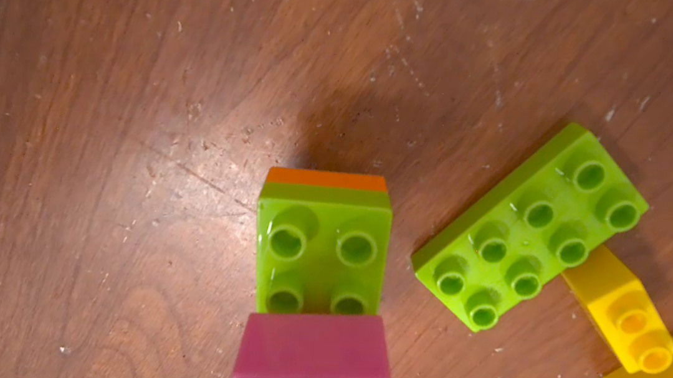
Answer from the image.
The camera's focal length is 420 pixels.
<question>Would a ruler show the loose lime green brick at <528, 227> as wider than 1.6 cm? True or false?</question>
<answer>True.</answer>
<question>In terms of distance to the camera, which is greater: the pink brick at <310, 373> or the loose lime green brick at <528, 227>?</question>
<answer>I'd go with the loose lime green brick.</answer>
